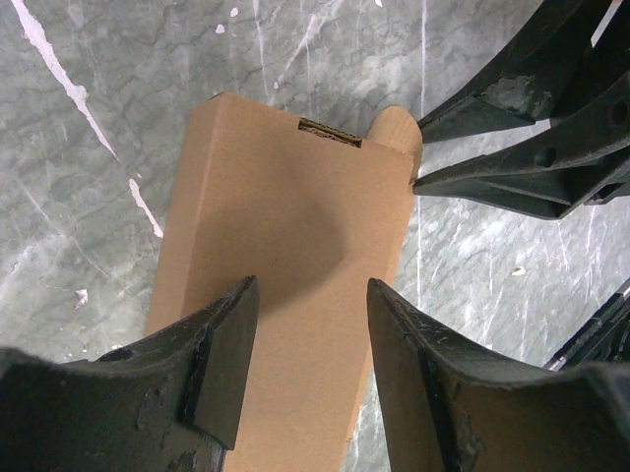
[INFO] distance between the point at (x=499, y=368) and the point at (x=49, y=222) (centimetres): 17.2
[INFO] distance between the point at (x=559, y=338) and the point at (x=307, y=143) (centimetres): 35.8
[INFO] distance between the point at (x=25, y=210) and the point at (x=347, y=15) (centimetres): 18.0
[INFO] the point at (x=347, y=15) vs the point at (x=229, y=386) depth delta (centimetres): 9.5
[INFO] distance from camera to the point at (x=499, y=368) (centimetres): 6.7
